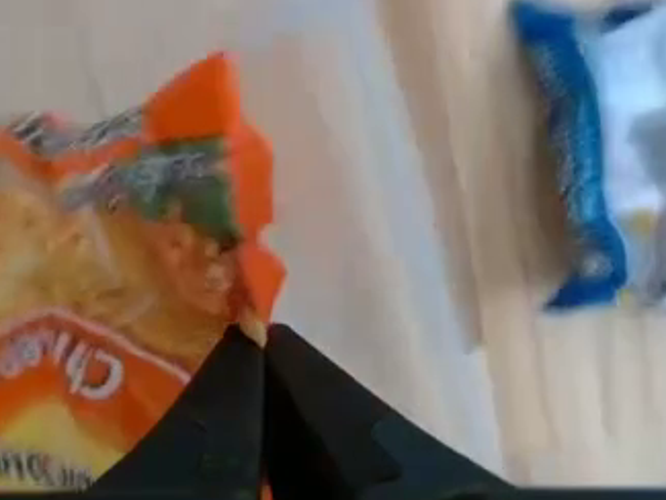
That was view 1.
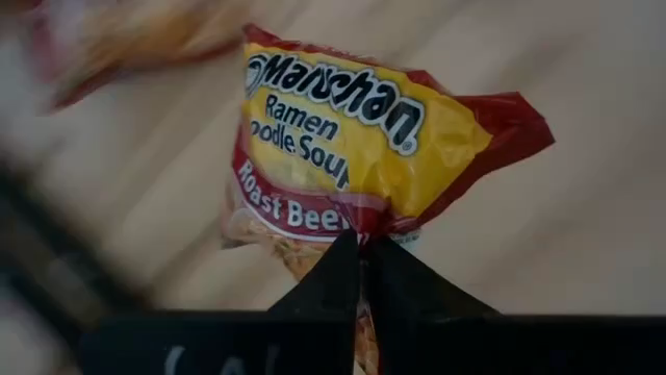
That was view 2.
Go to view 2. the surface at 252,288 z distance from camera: 23.8 cm.
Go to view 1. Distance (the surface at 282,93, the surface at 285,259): 6.2 cm.
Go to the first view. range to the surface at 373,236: 26.8 cm.
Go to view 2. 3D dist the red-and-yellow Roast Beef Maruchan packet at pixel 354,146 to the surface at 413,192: 2.2 cm.
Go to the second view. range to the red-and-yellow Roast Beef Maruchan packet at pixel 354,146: 9.8 cm.
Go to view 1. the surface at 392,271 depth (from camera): 27.2 cm.
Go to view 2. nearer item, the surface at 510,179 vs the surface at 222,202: The surface at 510,179.
